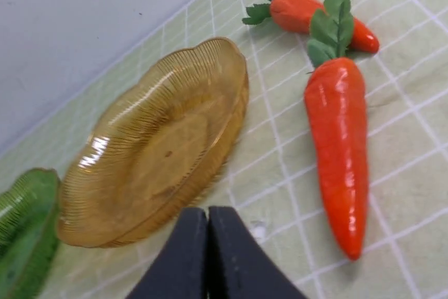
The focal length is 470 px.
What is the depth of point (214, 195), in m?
0.381
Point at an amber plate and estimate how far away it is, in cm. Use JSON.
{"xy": [151, 159], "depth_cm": 49.6}
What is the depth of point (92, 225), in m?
0.455
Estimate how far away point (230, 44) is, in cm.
45.6
